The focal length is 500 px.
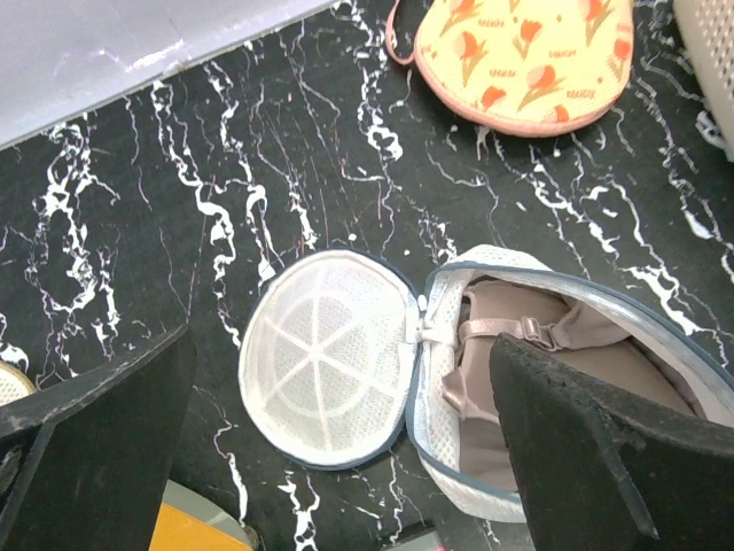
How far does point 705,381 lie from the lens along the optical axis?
233 mm

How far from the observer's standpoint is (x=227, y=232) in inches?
17.50

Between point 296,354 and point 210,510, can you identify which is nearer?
point 210,510

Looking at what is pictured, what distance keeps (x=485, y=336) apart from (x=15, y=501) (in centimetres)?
24.4

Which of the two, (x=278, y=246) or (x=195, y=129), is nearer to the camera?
(x=278, y=246)

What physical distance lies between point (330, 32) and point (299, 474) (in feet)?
1.379

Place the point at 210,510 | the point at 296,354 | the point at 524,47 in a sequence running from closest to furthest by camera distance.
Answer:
1. the point at 210,510
2. the point at 296,354
3. the point at 524,47

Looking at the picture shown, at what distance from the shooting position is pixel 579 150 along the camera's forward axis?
16.85 inches

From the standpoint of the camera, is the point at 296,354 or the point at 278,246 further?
the point at 278,246

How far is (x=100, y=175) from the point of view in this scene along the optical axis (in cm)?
48.4

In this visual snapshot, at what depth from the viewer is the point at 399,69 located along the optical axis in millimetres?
480

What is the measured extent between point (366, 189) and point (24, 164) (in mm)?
365

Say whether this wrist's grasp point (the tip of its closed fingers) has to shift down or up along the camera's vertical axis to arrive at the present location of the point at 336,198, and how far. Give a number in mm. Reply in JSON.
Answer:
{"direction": "up", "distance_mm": 89}

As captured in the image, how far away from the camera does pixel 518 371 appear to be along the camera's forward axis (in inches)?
4.83

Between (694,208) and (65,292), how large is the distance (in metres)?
0.544

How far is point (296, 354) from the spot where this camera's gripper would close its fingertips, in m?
0.222

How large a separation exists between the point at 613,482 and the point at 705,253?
0.382 metres

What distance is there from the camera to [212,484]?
374 millimetres

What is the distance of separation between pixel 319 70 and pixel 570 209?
0.894 ft

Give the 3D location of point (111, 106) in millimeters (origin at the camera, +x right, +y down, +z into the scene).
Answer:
(-270, -179, 511)

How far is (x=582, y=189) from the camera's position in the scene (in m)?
0.416

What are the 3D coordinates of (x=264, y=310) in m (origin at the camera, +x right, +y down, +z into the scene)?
(-0.081, 0.028, 0.387)

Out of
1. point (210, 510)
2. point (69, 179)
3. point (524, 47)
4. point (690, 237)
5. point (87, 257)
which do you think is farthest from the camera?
point (69, 179)

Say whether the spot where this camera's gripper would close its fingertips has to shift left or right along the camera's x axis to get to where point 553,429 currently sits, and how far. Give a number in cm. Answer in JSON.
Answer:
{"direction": "right", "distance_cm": 4.6}

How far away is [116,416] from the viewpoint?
97mm

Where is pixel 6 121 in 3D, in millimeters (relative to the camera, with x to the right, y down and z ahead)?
(-386, -165, 510)

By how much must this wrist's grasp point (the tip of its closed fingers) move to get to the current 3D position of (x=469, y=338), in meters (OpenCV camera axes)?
(0.066, 0.015, 0.135)
